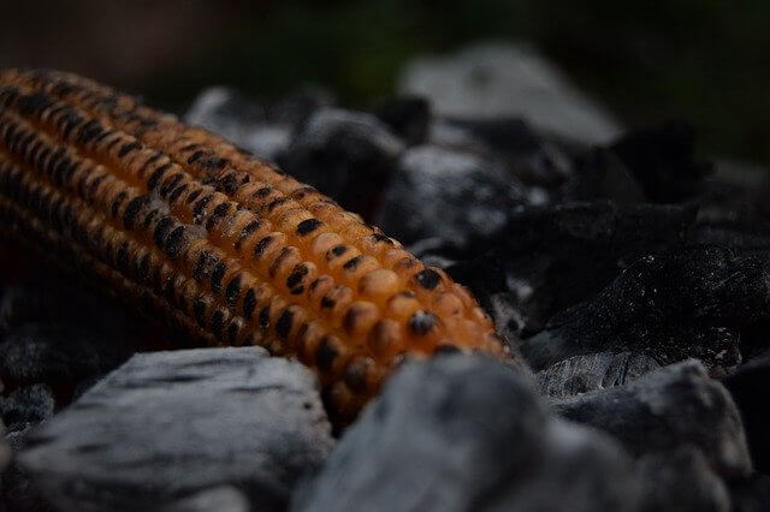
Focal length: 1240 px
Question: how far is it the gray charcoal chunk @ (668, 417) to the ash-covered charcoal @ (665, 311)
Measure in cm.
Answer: The estimated distance from the ash-covered charcoal @ (665, 311) to the gray charcoal chunk @ (668, 417) is 5.4 cm.

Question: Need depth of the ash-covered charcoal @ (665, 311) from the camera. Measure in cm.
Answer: The depth of the ash-covered charcoal @ (665, 311) is 32.5 cm.

